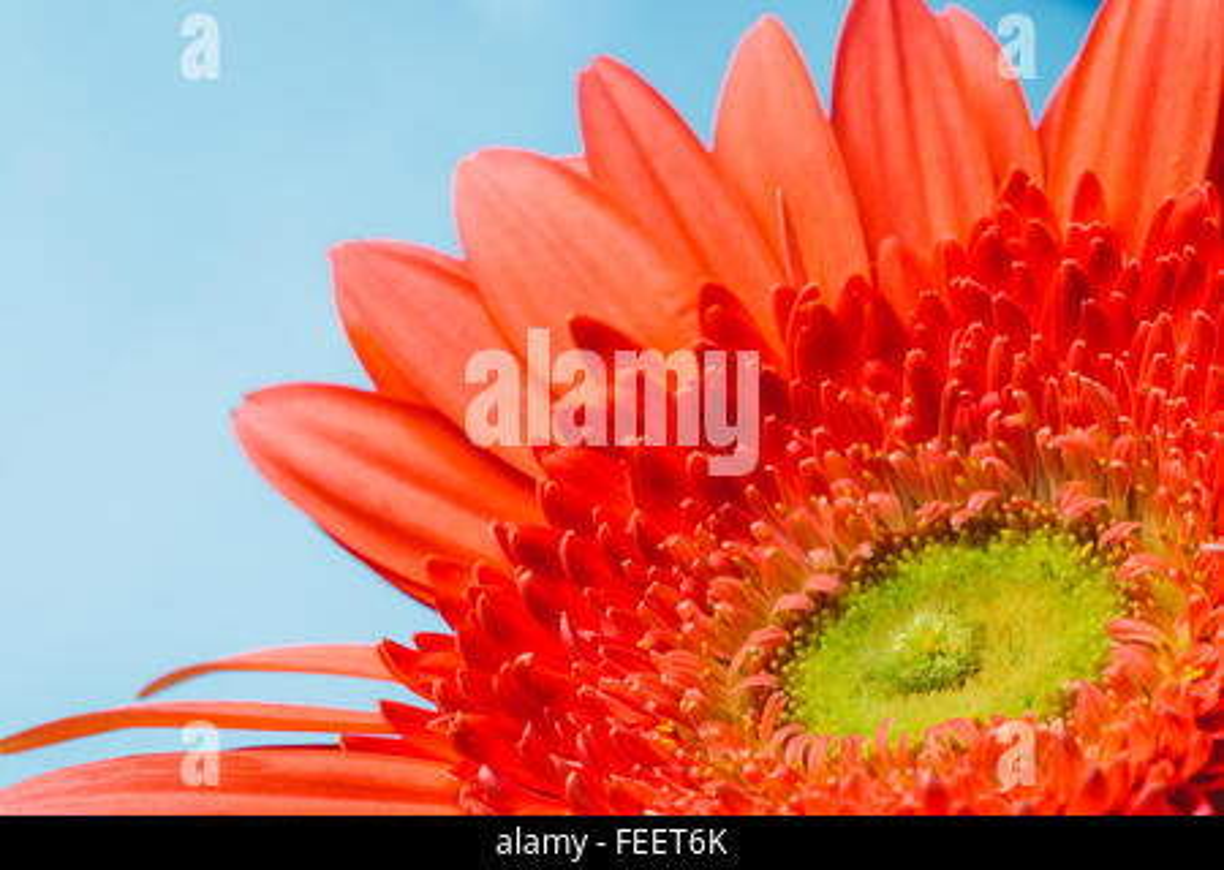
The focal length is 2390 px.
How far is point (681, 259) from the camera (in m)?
0.137
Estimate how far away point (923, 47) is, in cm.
13.4
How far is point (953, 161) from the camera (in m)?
0.132
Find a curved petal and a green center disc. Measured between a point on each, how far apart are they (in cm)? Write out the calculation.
Curved petal: at (382, 474), depth ≈ 13.8 cm
Green center disc: at (958, 634), depth ≈ 13.7 cm
Offset in the image plane ≈ 3.4 cm
Depth offset = 13.8 - 13.7 = 0.1 cm
Straight-line distance = sqrt(offset in the image plane^2 + depth offset^2) = sqrt(3.4^2 + 0.1^2) = 3.4 cm
